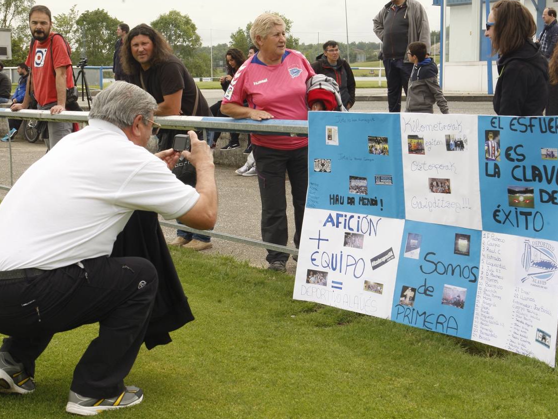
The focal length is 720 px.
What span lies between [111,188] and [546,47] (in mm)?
9977

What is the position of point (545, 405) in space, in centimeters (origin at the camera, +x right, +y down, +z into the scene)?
(116, 86, 317)

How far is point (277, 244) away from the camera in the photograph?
533cm

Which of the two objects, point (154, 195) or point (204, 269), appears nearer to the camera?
point (154, 195)

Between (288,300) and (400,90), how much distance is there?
6044mm

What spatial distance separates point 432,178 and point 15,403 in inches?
92.9

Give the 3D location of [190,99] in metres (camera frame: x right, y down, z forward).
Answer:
(-0.73, -0.90, 5.96)

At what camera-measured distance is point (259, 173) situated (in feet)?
17.3

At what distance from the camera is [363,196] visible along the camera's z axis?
424cm

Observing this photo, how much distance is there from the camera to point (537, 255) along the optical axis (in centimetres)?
352

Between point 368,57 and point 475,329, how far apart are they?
37.4 metres

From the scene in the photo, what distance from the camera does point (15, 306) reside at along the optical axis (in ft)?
9.40

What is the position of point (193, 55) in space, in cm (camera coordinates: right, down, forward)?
(-664, -1193, 5594)

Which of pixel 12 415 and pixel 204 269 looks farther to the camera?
pixel 204 269

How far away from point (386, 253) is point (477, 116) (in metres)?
0.92

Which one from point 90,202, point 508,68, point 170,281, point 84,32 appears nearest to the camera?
point 90,202

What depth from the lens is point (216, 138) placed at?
9.06 m

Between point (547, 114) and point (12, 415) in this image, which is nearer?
point (12, 415)

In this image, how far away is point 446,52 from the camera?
24.3 meters

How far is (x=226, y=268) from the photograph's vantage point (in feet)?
18.0

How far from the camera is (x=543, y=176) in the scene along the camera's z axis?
3.50 meters

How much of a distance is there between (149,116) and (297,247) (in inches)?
102

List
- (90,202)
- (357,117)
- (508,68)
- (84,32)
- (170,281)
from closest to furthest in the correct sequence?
(90,202) → (170,281) → (357,117) → (508,68) → (84,32)
